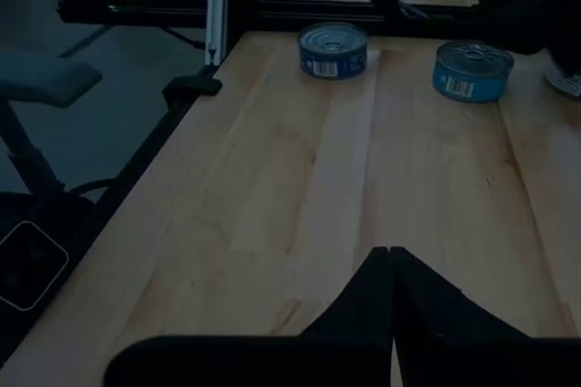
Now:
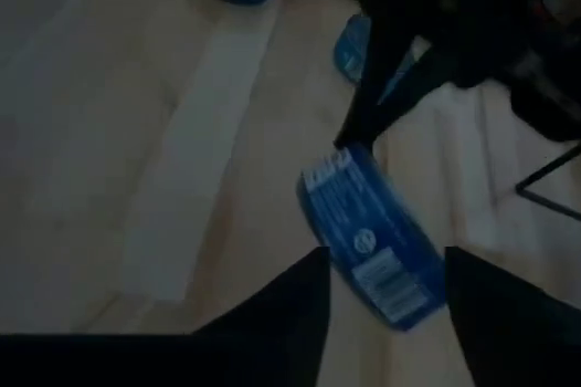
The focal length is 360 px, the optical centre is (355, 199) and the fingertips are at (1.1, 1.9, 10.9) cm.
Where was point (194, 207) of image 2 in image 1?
[341, 223]
